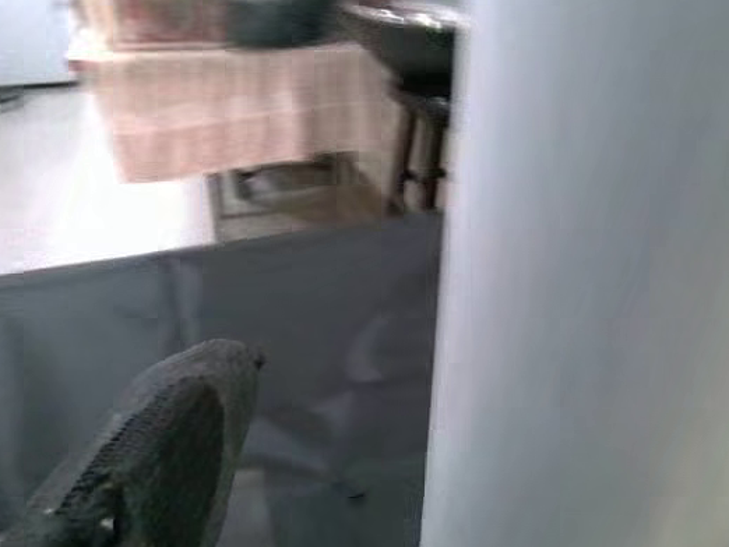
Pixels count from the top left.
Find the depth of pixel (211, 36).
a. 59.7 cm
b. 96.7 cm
b. 96.7 cm
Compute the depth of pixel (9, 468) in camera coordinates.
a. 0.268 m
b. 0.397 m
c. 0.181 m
a. 0.268 m
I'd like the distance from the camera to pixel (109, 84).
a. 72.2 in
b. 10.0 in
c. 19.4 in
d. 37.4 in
d. 37.4 in
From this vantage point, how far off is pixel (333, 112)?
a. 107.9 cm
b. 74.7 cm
a. 107.9 cm
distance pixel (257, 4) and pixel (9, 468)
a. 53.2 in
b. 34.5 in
b. 34.5 in
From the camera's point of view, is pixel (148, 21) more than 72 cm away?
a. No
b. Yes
b. Yes
